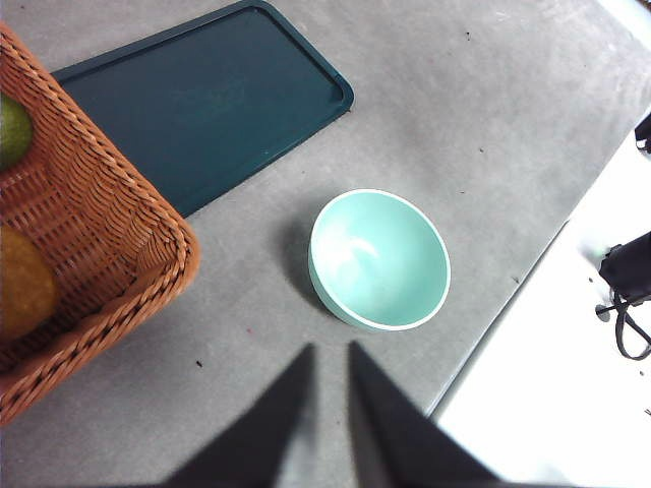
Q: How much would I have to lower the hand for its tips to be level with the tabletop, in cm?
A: 23.5 cm
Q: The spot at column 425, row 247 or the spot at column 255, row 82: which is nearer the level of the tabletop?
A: The spot at column 255, row 82
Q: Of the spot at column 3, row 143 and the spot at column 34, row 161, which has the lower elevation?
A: The spot at column 34, row 161
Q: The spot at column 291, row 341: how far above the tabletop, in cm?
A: 0.0 cm
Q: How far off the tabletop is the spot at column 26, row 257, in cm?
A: 4.7 cm
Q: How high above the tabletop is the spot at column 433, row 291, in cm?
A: 4.1 cm
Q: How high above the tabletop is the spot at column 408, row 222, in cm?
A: 3.3 cm
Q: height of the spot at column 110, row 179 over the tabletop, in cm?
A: 5.7 cm
